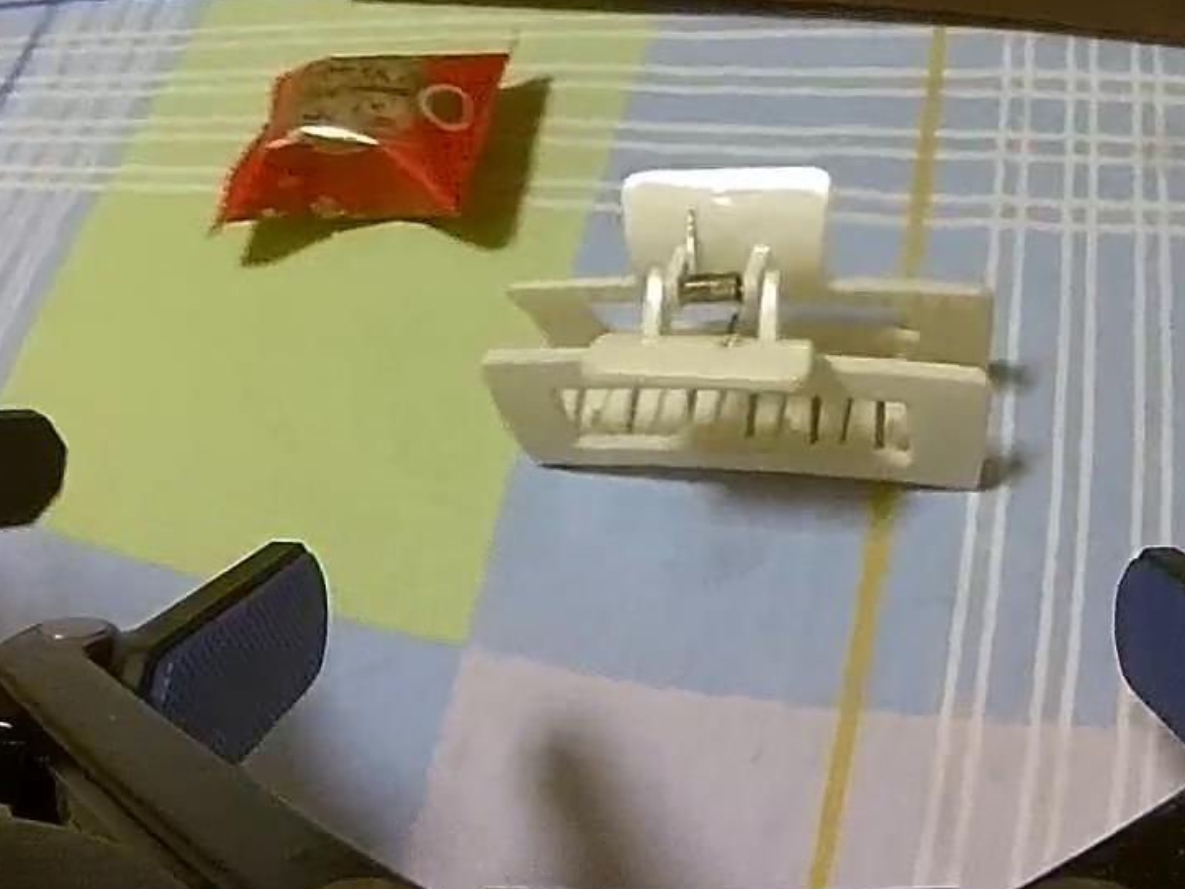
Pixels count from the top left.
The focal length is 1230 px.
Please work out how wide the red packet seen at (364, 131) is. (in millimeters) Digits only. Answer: 36
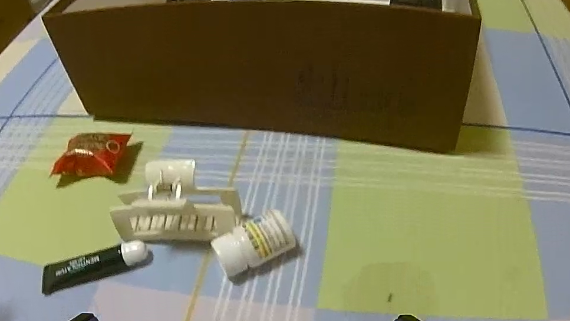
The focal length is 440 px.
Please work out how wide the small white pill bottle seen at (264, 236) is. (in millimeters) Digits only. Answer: 27
